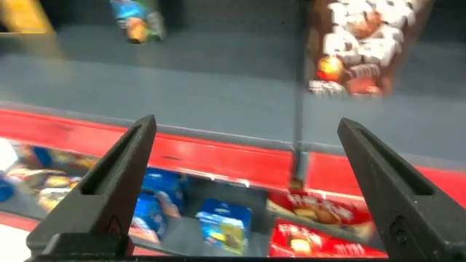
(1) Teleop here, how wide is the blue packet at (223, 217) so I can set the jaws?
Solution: Somewhere near 107 millimeters.
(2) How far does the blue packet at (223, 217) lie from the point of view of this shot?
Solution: Its depth is about 461 millimeters.
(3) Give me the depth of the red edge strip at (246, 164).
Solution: 247 millimeters, roughly.
